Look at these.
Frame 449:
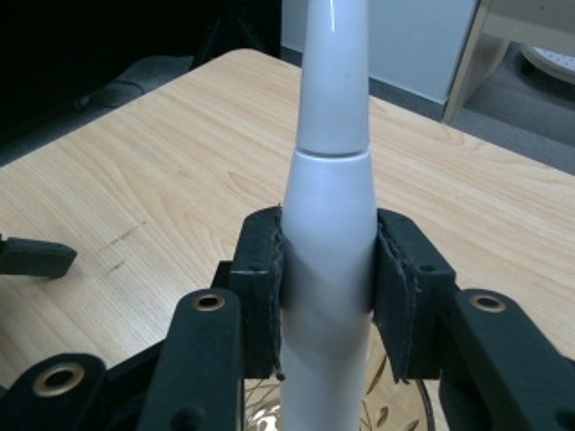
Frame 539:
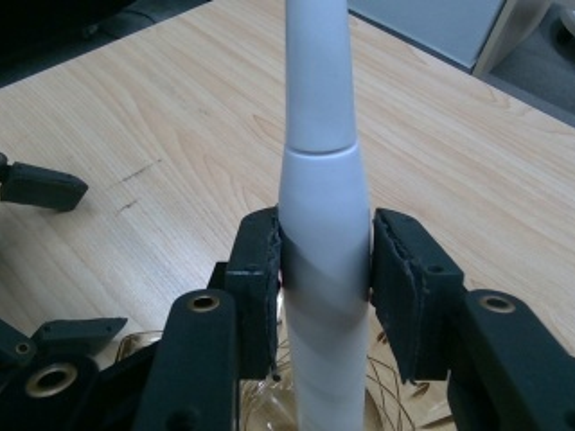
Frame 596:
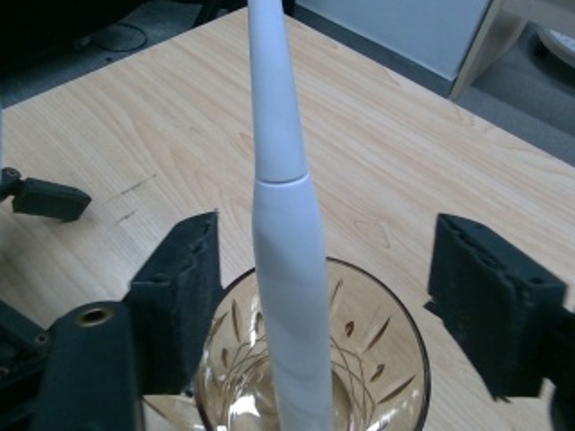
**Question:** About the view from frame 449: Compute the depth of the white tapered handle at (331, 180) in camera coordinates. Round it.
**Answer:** 3 inches

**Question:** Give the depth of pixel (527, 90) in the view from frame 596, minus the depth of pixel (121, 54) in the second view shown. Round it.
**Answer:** 41 inches

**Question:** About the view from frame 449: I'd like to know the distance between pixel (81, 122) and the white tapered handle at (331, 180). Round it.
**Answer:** 59 inches

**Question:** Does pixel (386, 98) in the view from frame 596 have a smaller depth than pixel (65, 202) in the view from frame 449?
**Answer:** nope

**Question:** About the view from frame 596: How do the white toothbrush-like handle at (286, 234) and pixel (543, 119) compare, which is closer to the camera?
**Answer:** the white toothbrush-like handle at (286, 234)

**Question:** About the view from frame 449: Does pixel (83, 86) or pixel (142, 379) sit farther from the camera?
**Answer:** pixel (83, 86)

